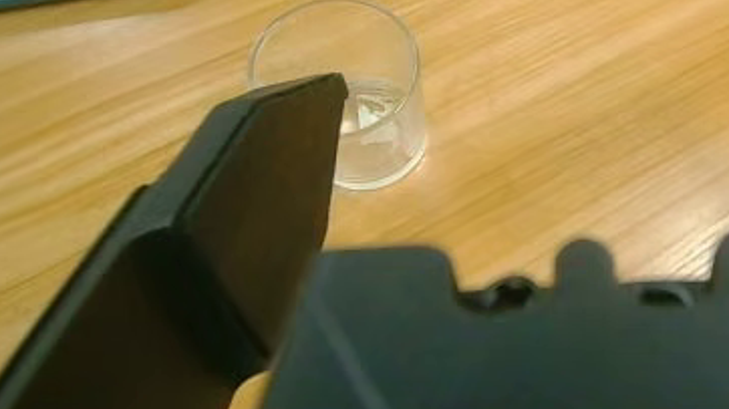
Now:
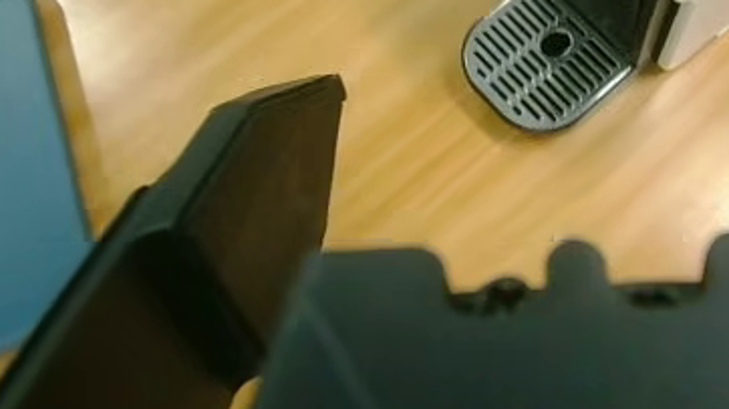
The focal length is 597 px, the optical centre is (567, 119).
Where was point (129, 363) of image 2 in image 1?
on the gripper
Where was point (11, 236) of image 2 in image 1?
out of view
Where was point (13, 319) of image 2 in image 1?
out of view
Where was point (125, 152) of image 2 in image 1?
out of view
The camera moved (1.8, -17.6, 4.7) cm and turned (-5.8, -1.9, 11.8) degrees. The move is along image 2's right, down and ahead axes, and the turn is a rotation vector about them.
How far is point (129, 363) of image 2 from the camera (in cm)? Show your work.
Match in image 1: it moves with the camera, so can't triangulate
Depth by eye ≈ 7.0 cm
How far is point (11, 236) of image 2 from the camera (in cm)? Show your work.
Match in image 1: out of view, so can't triangulate
Depth by eye ≈ 32.4 cm
